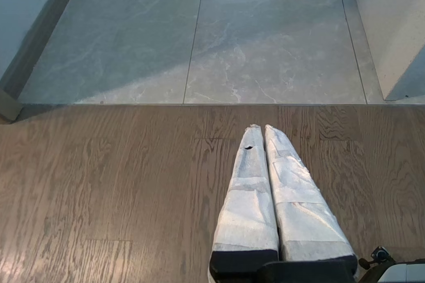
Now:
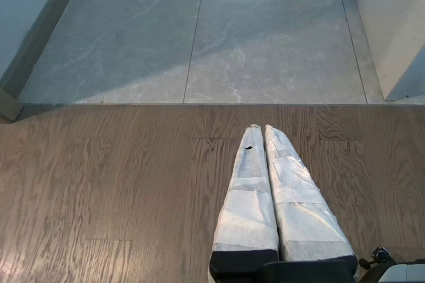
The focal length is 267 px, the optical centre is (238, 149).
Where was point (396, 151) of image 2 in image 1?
[396, 151]
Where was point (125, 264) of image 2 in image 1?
[125, 265]
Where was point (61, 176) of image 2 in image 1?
[61, 177]
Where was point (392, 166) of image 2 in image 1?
[392, 166]
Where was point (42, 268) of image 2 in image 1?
[42, 268]
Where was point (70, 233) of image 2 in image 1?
[70, 233]
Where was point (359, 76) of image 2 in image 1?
[359, 76]
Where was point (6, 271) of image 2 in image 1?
[6, 272]
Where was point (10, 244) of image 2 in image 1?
[10, 245]
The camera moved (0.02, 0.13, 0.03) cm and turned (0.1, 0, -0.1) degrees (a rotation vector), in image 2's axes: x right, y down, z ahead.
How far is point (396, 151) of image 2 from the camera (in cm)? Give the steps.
Match in image 1: (396, 151)
Lens distortion: small
Without the rotation = (396, 151) rotated by (-0.1, 0, 0.1) degrees = (396, 152)
Disparity in y = 152 - 151 = 1 px, too small to triangulate
Depth ≈ 80.0 cm
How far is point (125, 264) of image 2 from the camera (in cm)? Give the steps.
Match in image 1: (125, 265)
Lens distortion: small
Without the rotation = (125, 265) rotated by (-0.1, 0, 0.1) degrees = (125, 265)
Disparity in y = 265 - 264 = 1 px, too small to triangulate
Depth ≈ 67.6 cm
